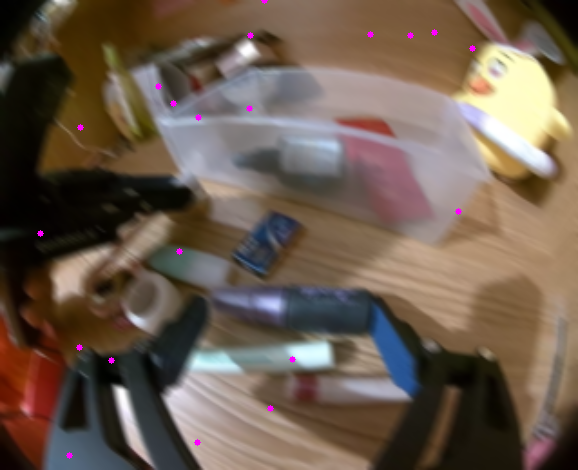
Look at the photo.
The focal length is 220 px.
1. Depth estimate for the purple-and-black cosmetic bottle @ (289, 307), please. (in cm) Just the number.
10.7
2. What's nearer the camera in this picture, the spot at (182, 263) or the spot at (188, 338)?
spot at (188, 338)
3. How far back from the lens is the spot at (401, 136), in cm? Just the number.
22.4
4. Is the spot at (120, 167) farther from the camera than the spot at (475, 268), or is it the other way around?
spot at (120, 167)
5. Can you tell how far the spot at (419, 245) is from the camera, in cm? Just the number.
14.3
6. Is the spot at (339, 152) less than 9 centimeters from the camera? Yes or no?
No
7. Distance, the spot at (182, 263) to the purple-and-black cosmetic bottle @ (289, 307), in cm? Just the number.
8.3
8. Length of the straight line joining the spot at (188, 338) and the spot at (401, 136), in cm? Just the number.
28.7
